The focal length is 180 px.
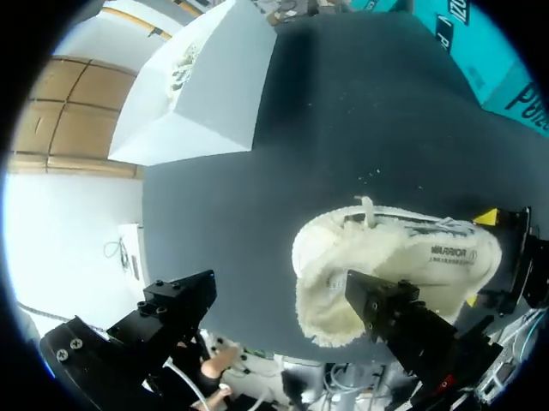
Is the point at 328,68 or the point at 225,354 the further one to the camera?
the point at 225,354

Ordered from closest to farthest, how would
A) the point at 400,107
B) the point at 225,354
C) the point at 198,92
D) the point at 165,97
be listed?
1. the point at 198,92
2. the point at 400,107
3. the point at 165,97
4. the point at 225,354

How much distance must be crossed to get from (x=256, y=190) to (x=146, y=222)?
0.370 meters

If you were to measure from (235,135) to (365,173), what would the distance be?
17.1cm

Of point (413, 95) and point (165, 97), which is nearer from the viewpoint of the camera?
point (413, 95)

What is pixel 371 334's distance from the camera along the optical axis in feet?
0.207

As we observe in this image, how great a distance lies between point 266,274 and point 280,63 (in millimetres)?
351

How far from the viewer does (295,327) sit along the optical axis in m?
0.229

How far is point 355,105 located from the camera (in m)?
0.196

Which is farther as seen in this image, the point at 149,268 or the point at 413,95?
the point at 149,268

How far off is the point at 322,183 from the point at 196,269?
275mm

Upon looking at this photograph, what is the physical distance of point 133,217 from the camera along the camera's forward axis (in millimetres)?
976

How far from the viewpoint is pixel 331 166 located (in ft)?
0.695

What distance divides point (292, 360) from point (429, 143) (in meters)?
1.030

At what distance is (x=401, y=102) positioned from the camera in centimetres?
16.8

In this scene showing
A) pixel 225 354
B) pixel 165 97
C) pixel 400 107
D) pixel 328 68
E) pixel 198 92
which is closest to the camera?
pixel 198 92

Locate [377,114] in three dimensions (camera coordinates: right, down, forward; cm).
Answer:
(12.6, -12.5, 18.4)

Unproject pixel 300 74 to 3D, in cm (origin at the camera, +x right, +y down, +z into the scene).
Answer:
(3.3, -21.8, 22.6)

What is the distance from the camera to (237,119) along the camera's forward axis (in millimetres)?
214

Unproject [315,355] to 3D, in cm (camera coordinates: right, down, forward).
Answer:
(5.6, 22.8, 21.5)

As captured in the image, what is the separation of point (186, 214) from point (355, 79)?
37.2 cm

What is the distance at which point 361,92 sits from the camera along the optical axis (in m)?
0.191

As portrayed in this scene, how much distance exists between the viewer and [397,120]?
0.570ft
